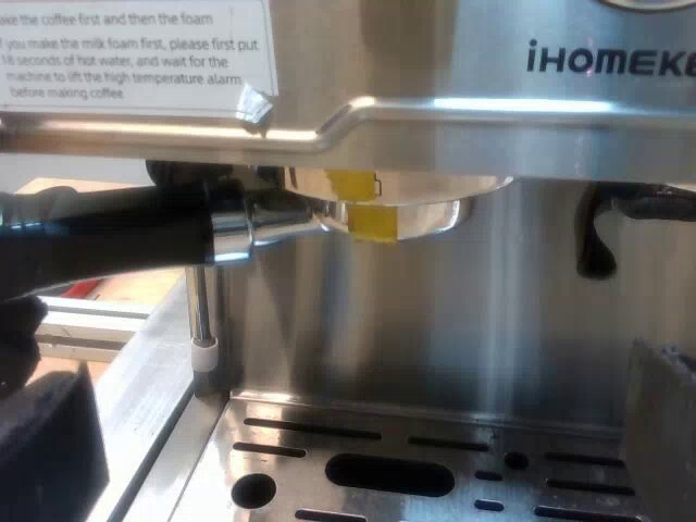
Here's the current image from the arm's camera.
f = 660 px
Query: depth of the drip tray at pixel (566, 451)
Use meters. Return JSON.
Result: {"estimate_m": 0.295}
Query: Ranking the surface at (284, 427) and the surface at (562, 83) by distance from the camera, which comes out farther? Return JSON.
Result: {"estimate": "surface at (284, 427)"}
Query: If you measured straight from the drip tray at pixel (566, 451) to the surface at (91, 81) with a ruler, what would you get? Use meters. Return JSON.
Result: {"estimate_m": 0.242}
Query: is the camera less than 0.1 metres away from the surface at (385, 162)
Return JSON.
Result: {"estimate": false}
Query: What's the range from the camera to the surface at (95, 50)? Use meters. Return JSON.
Result: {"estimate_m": 0.147}
Query: 0.34 metres: is the surface at (599, 150) farther than that from the camera? Return JSON.
Result: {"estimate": false}
Query: how far apart the surface at (562, 83) and the surface at (223, 57)
Use meters. Return JSON.
Result: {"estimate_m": 0.071}
Query: Compute the depth of the surface at (91, 81) in camera coordinates. Use meters. Return JSON.
Result: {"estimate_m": 0.150}
